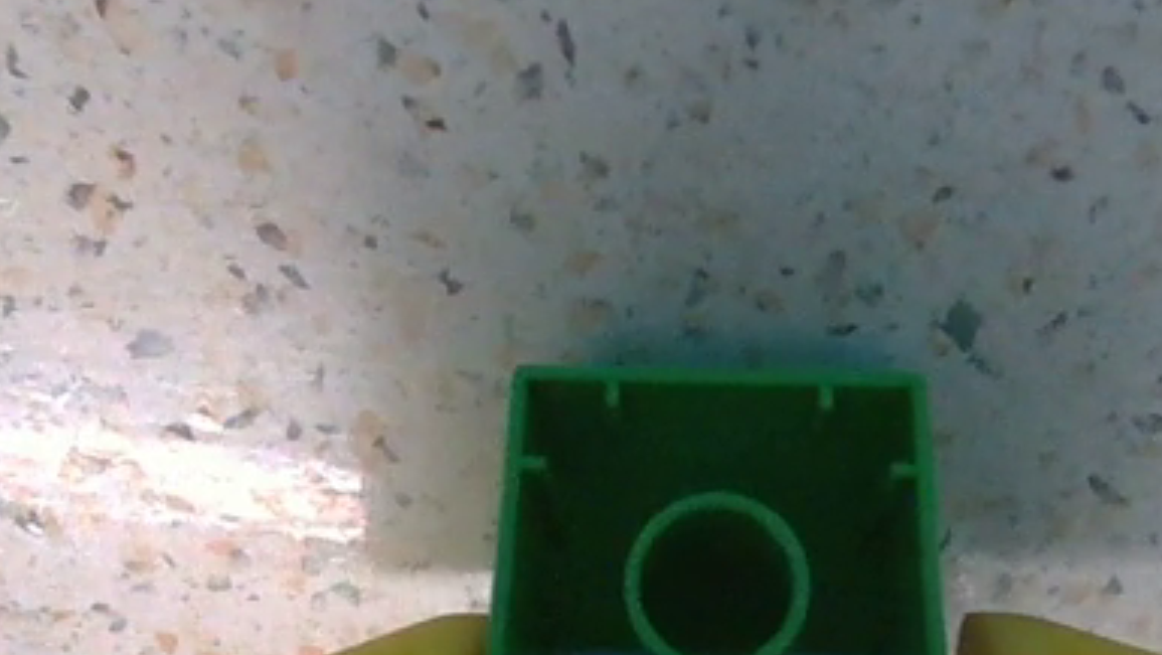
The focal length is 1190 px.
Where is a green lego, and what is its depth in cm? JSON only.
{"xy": [719, 602], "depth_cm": 9.8}
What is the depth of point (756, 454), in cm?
9.4
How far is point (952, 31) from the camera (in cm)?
9.0
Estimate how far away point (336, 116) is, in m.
0.092
